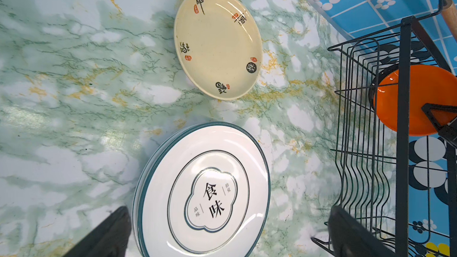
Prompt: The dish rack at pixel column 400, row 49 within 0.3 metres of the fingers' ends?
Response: Nope

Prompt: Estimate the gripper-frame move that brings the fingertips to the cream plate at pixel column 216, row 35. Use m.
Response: 0.013 metres left, 0.033 metres up, 0.258 metres forward

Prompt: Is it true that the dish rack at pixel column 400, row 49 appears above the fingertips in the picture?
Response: Yep

